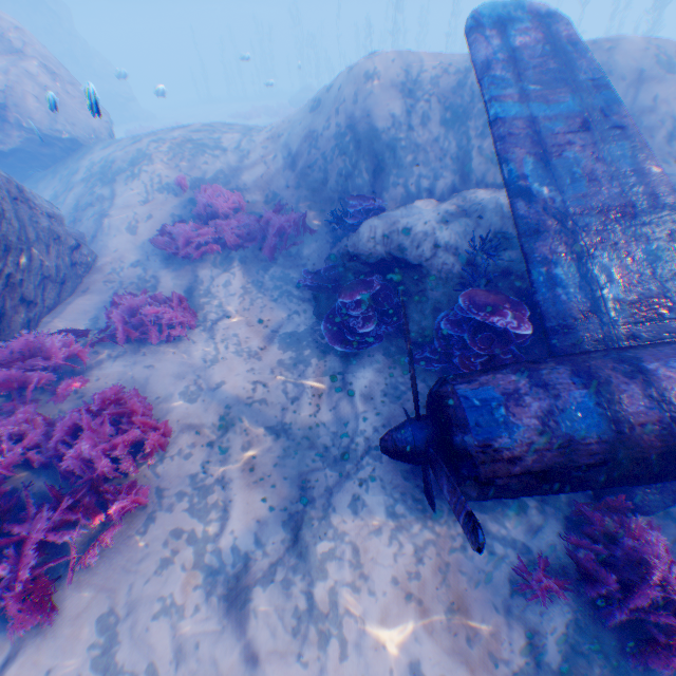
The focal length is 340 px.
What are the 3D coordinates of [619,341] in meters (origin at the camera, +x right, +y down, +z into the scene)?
(3.68, 0.05, 4.42)

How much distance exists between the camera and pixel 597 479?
10.4 feet

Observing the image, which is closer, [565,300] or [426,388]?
[565,300]

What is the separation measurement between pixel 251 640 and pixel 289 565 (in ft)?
2.18

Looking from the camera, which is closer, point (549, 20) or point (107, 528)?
point (107, 528)

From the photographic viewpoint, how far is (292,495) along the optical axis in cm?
417

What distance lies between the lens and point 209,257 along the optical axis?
786 cm

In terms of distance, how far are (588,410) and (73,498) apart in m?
5.49

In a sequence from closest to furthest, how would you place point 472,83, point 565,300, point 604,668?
1. point 604,668
2. point 565,300
3. point 472,83

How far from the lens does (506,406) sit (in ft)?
10.7

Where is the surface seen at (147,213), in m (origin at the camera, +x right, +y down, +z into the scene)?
(-4.81, -3.13, 8.53)

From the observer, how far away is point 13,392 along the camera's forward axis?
4.73m

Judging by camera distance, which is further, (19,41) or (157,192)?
(19,41)

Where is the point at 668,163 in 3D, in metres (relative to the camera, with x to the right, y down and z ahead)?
(6.26, -3.32, 6.41)

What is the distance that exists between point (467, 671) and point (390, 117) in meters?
9.43

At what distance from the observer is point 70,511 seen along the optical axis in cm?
366

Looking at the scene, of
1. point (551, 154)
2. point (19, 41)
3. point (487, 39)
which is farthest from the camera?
point (19, 41)

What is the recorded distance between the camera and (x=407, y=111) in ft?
25.6

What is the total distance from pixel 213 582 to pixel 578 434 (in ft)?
12.6

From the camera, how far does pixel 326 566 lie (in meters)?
3.58

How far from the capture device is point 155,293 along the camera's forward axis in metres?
6.76

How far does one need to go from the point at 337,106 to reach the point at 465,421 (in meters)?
8.31

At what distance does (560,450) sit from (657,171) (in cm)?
472
